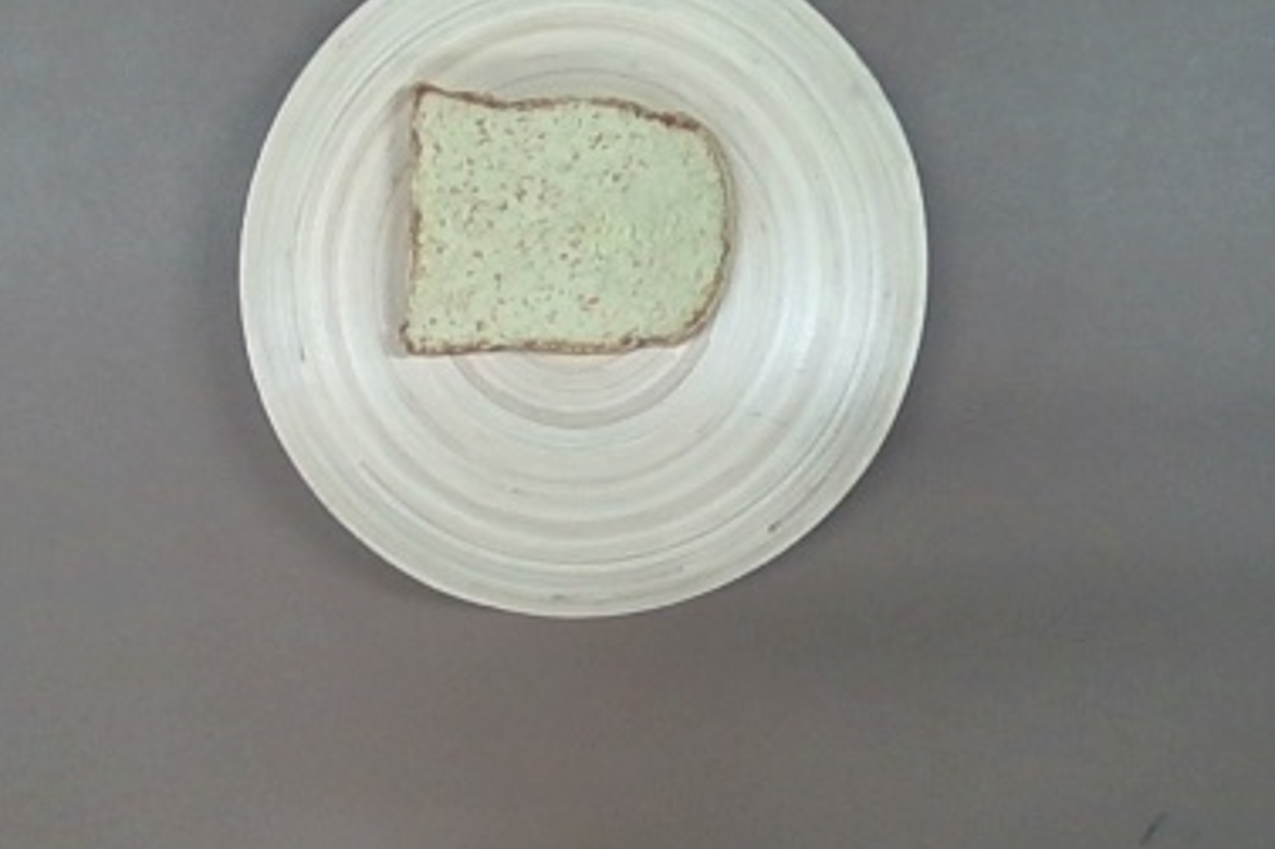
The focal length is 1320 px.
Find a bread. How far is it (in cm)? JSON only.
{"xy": [573, 221], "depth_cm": 58.2}
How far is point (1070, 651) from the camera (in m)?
0.65
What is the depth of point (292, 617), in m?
0.65
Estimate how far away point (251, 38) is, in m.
0.60
